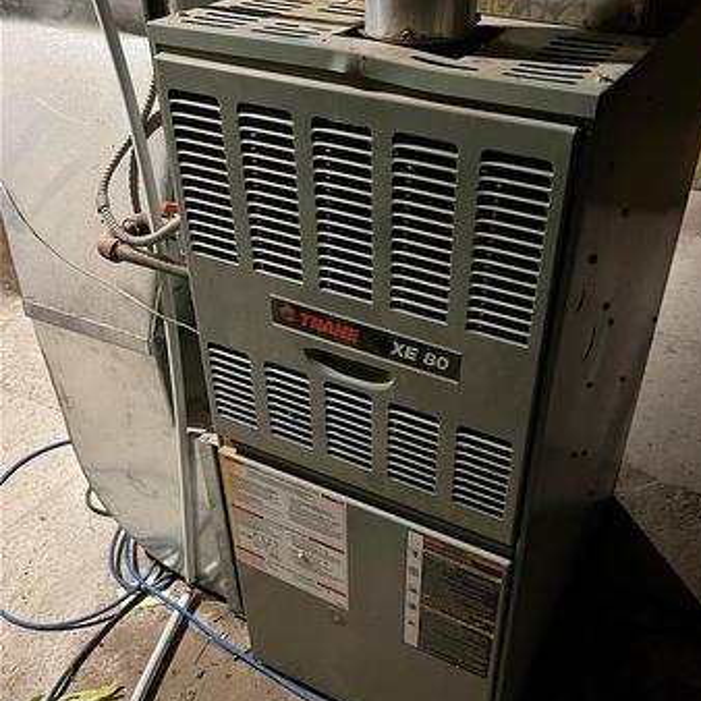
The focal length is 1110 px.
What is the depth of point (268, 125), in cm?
135.3
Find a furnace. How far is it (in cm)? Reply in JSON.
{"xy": [424, 322], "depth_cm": 138.6}
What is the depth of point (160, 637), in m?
2.179
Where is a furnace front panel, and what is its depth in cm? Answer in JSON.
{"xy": [370, 281], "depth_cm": 138.8}
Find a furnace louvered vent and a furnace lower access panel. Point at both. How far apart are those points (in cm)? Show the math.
Furnace louvered vent: at (509, 245), depth ~ 128.1 cm
Furnace lower access panel: at (370, 606), depth ~ 179.6 cm
Gap across the image ~ 54.1 cm
Depth gap = 179.6 - 128.1 = 51.5 cm
Straight-line distance = sqrt(gap across the image**2 + depth gap**2) = sqrt(54.1**2 + 51.5**2) = 74.7 cm
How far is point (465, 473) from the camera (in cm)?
150.4
